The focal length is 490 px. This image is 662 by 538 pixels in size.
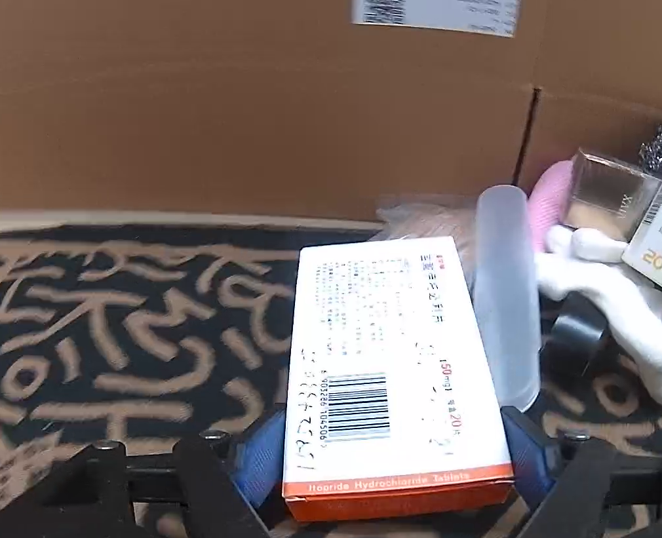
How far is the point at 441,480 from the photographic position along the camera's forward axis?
113mm

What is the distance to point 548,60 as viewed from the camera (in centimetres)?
21.3

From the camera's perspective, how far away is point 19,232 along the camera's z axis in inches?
10.13

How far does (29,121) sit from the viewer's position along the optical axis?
0.243 m

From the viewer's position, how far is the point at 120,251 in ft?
0.801

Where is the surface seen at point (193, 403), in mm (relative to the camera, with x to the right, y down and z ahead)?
(-52, 48, 171)

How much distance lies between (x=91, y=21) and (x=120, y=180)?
0.311 ft

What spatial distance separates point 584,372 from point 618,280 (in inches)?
1.75

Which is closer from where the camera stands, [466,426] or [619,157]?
[466,426]

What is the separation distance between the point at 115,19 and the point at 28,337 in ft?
0.525

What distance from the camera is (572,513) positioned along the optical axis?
6.4 centimetres

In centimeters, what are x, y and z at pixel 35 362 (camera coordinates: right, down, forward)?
(-12.9, 3.6, 18.1)

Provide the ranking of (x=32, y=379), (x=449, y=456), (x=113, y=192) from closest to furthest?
(x=449, y=456)
(x=32, y=379)
(x=113, y=192)

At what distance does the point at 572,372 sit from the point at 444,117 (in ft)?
0.456

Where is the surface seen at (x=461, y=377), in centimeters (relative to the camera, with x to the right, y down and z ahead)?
(3.7, 3.1, 13.5)

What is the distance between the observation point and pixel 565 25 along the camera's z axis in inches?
7.92

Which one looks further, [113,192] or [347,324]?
[113,192]

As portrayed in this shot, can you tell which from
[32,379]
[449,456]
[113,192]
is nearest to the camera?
[449,456]

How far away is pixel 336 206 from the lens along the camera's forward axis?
0.880 feet

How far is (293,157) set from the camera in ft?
0.832

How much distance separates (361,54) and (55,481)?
213 millimetres

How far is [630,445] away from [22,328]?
267 mm

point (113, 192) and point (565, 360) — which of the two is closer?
point (565, 360)
